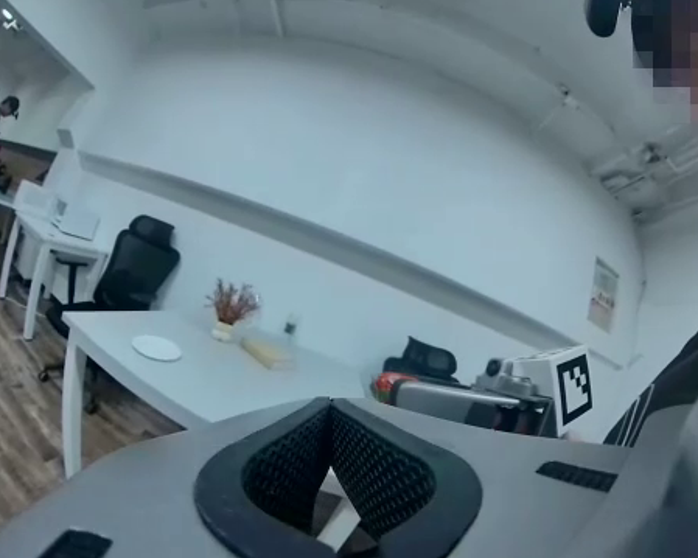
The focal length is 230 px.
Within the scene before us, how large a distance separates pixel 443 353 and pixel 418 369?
185 mm

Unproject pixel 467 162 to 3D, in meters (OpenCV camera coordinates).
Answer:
(0.808, -0.784, 1.436)

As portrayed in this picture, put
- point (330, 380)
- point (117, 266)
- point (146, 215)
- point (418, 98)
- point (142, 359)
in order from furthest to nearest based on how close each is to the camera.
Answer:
point (418, 98)
point (146, 215)
point (117, 266)
point (330, 380)
point (142, 359)

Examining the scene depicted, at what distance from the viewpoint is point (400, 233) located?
1.355 meters

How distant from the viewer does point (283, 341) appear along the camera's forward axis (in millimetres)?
1326

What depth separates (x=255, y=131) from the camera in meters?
1.361

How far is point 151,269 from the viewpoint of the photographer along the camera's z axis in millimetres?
1264

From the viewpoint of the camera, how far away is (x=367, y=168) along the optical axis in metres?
1.380

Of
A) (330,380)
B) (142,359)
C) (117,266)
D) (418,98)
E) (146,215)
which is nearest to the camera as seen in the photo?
(142,359)

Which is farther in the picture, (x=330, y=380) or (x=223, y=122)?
(x=223, y=122)

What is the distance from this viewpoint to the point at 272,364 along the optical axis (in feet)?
2.779

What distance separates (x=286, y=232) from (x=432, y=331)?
1.136 meters

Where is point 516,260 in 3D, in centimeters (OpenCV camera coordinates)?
(111.1, -12.6, 140.4)

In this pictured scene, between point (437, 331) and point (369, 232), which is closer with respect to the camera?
point (369, 232)

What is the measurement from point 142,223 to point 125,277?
0.399m

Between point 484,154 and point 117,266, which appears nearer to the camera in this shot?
point 117,266

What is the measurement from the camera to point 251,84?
139.7 centimetres

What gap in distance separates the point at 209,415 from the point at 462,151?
1.900 m

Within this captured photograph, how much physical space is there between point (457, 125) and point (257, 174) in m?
1.435

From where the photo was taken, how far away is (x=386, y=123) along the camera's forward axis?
142.0cm

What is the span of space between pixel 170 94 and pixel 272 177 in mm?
1396

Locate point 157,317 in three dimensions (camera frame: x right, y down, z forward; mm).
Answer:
(-777, 158, 772)

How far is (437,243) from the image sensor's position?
136.7cm
